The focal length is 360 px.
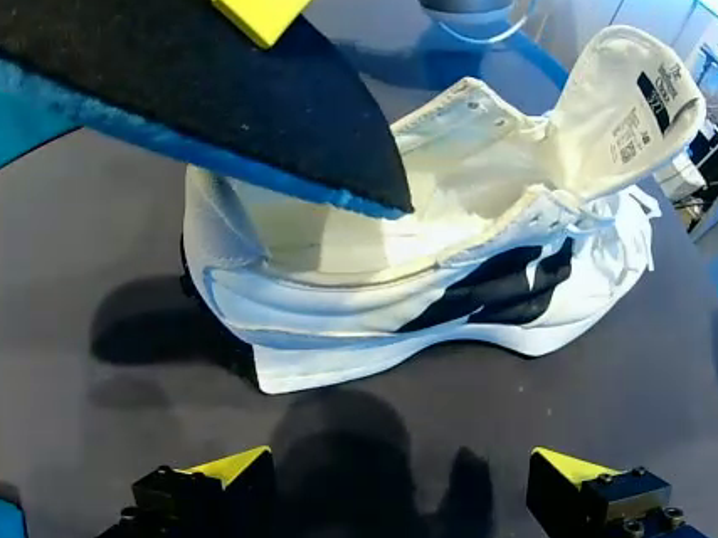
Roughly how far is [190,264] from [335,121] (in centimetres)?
7.3

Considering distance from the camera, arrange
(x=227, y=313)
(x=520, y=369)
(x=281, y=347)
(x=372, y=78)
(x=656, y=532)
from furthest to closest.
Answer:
1. (x=372, y=78)
2. (x=520, y=369)
3. (x=281, y=347)
4. (x=227, y=313)
5. (x=656, y=532)

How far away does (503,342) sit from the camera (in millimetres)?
184

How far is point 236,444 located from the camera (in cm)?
16.0

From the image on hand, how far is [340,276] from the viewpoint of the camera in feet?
0.387

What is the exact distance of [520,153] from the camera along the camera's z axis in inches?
6.28

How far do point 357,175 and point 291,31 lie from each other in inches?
2.06

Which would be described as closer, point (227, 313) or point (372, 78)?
point (227, 313)

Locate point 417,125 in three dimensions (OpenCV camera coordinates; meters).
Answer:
(0.024, -0.064, 0.146)

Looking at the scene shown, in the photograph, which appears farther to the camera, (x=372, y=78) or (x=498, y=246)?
(x=372, y=78)

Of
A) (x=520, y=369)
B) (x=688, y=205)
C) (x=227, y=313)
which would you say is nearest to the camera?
(x=227, y=313)

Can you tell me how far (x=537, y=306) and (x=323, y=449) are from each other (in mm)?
130

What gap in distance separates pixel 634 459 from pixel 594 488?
0.177 metres

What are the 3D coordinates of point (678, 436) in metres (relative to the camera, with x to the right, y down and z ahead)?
(0.233, 0.115, 0.159)

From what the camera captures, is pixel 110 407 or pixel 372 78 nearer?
pixel 110 407

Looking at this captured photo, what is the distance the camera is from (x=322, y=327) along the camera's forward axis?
12.8cm

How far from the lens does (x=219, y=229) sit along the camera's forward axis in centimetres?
10.2

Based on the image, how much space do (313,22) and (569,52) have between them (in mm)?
2236

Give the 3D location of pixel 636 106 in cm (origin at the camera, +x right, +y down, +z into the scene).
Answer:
(11.3, -7.6, 10.6)

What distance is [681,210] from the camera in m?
1.516

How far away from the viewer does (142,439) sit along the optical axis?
0.156 meters

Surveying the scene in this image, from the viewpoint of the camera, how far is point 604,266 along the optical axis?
0.169 m

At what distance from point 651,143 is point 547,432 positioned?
16.3 cm
